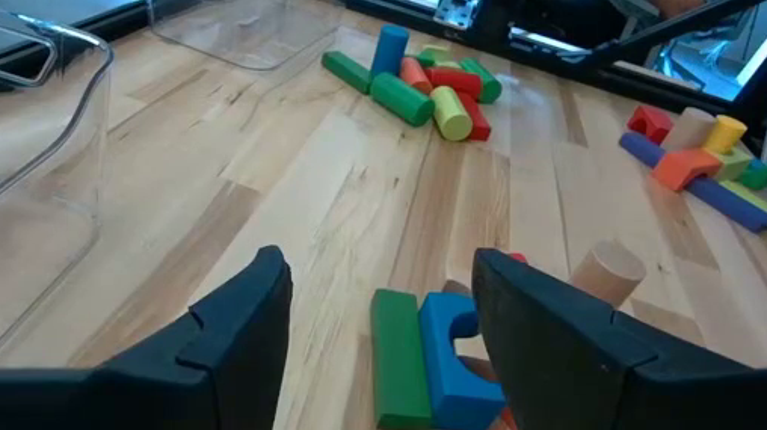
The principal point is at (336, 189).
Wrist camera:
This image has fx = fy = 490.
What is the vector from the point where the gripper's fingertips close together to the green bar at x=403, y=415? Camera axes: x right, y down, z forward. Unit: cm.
(2.0, 8.4, 11.2)
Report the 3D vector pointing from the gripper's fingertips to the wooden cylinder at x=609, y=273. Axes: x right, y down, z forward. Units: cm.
(13.7, 2.7, 15.3)
